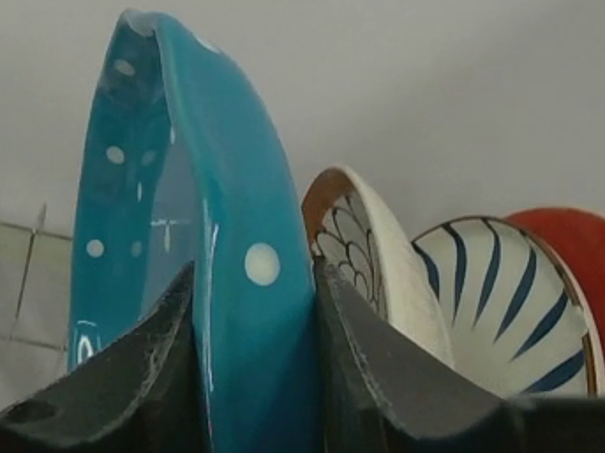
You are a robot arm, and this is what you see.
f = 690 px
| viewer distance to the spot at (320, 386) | 11.4 cm |
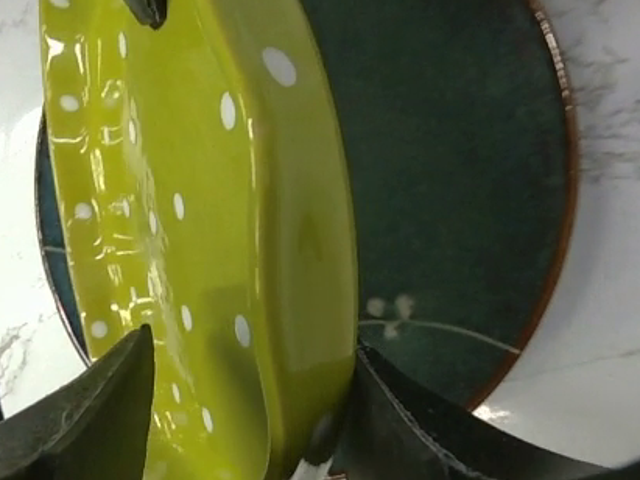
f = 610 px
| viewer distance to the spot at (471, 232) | 19.4 cm |
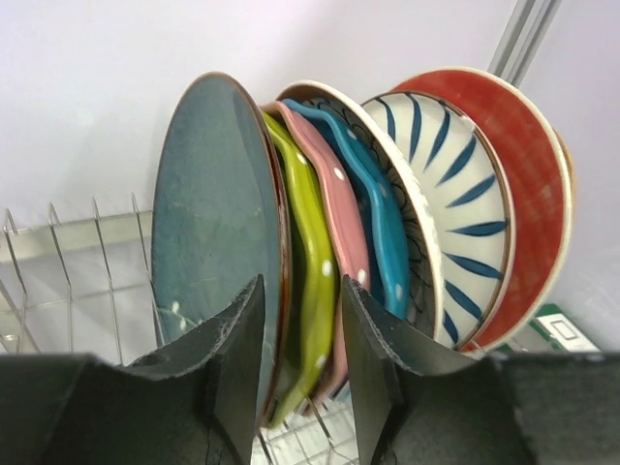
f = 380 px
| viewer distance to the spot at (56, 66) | 24.8 cm |
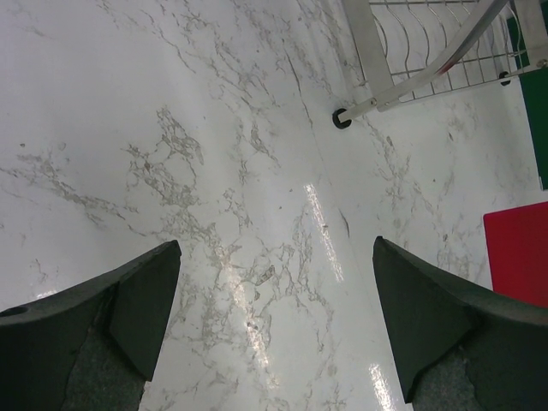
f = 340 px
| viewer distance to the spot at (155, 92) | 30.2 cm |
